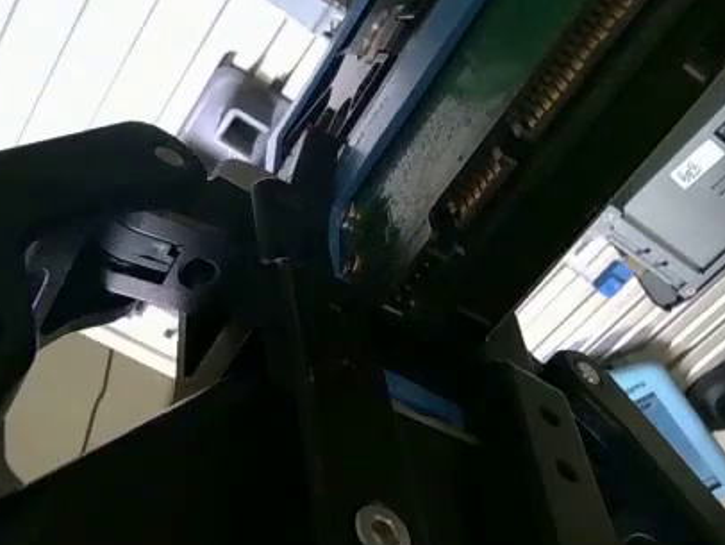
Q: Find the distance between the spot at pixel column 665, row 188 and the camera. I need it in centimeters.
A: around 36.9 centimeters
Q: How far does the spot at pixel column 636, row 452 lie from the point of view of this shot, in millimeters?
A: around 110 millimeters
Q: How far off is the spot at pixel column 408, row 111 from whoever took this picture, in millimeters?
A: around 123 millimeters
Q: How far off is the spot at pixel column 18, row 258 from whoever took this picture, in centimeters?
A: around 7.8 centimeters
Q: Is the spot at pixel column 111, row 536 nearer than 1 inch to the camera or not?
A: nope
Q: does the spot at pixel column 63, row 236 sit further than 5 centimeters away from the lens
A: yep
